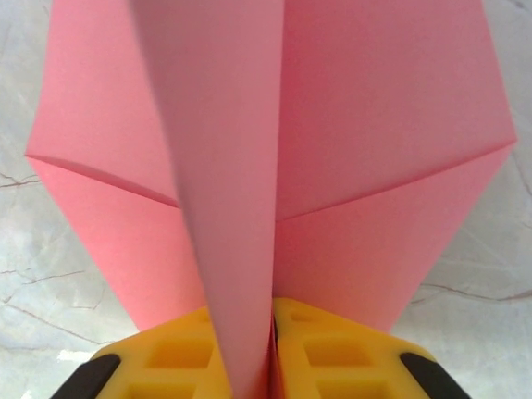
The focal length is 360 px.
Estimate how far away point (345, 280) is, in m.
0.09
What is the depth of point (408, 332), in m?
0.09
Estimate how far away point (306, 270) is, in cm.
8.6
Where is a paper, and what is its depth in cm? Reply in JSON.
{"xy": [370, 130], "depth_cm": 7.6}
